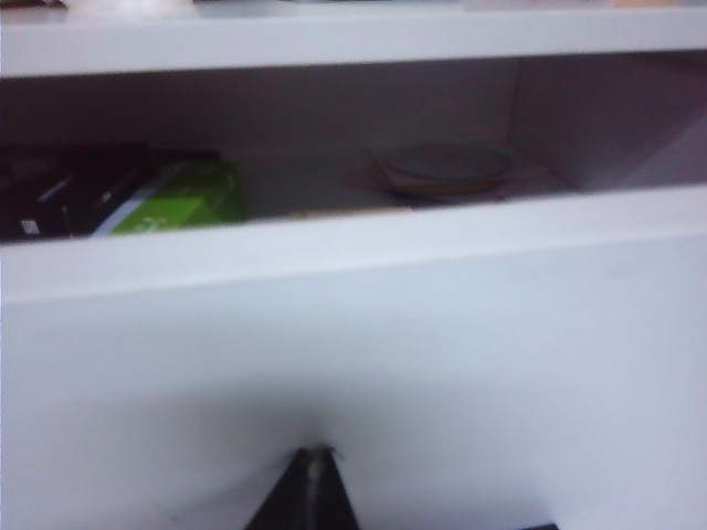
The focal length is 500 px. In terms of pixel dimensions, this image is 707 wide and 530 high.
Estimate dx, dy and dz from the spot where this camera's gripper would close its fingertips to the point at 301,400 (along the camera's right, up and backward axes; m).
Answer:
(-0.003, 0.011, -0.006)

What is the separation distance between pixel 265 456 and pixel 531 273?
0.065 meters

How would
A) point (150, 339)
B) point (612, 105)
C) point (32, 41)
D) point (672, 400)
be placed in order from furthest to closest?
point (612, 105), point (32, 41), point (672, 400), point (150, 339)

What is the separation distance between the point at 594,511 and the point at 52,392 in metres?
0.140

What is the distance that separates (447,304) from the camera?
0.315 ft

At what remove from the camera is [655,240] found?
9.6cm

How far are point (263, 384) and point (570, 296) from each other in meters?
0.063

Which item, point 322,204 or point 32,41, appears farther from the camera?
point 322,204

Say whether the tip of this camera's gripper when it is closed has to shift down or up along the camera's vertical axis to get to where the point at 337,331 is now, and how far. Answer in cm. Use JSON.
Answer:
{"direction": "up", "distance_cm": 2.5}

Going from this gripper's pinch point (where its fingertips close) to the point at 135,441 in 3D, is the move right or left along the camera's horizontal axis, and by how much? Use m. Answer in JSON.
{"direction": "left", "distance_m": 0.036}

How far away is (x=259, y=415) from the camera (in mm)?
101

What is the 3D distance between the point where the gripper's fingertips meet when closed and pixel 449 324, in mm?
37

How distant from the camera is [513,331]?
0.337ft

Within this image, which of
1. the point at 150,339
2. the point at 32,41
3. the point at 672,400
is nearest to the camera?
the point at 150,339

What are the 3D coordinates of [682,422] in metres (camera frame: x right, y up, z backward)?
(0.081, -0.039, -0.127)

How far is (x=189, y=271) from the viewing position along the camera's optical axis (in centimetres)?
8.7

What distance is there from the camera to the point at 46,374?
8.8 cm

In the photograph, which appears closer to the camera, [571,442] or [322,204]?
[571,442]

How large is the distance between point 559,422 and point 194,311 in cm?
8.9

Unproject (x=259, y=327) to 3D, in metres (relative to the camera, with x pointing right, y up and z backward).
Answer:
(-0.019, -0.011, -0.091)

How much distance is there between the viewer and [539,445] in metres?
0.125

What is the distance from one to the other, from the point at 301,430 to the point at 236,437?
0.042 ft

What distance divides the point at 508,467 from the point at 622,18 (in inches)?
7.74

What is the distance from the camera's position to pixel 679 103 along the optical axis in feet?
1.038

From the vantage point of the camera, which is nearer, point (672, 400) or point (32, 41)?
point (672, 400)

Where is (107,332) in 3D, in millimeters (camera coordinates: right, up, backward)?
(-44, -11, -87)

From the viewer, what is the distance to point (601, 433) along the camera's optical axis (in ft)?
0.414
